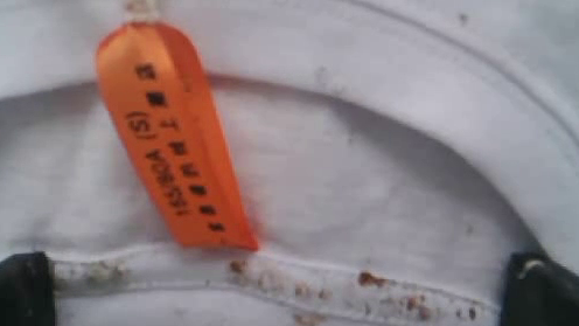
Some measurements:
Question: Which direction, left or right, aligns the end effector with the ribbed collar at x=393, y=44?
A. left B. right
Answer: B

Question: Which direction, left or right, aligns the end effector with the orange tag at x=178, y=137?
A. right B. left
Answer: B

